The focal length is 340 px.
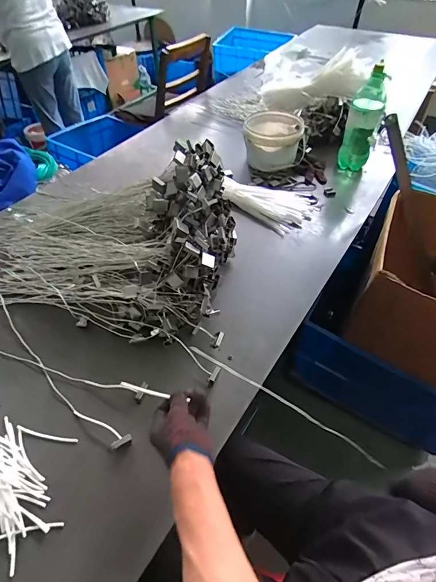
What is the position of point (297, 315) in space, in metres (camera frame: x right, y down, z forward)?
(0.201, 0.062, 0.871)

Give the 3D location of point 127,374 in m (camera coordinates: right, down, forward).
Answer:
(-0.188, 0.173, 0.711)

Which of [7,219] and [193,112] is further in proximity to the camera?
[193,112]

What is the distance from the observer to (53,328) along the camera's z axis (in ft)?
2.582

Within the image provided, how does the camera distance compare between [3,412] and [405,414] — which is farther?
[405,414]

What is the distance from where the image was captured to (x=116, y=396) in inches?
27.17

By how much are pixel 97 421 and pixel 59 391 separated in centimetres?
11.4

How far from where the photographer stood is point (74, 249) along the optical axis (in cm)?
89.3

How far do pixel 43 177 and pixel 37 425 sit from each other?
47.18 inches

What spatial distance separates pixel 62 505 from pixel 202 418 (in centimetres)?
27.2

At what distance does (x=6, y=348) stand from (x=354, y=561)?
2.478 ft

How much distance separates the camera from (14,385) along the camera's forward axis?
2.300ft

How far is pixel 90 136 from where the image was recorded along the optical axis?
1.987 metres

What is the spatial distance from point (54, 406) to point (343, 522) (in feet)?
1.773

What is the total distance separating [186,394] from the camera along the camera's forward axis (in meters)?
0.591

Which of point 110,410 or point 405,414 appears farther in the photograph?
point 405,414

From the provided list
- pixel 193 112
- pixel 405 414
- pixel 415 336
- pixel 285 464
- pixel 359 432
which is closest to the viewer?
pixel 285 464

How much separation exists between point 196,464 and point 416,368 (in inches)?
34.67

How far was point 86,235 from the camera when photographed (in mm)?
935

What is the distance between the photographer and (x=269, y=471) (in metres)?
0.604

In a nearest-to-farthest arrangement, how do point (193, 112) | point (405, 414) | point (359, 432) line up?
1. point (405, 414)
2. point (359, 432)
3. point (193, 112)

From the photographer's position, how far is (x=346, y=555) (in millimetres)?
463

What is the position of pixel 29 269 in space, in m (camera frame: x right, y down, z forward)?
(-0.495, -0.057, 0.904)
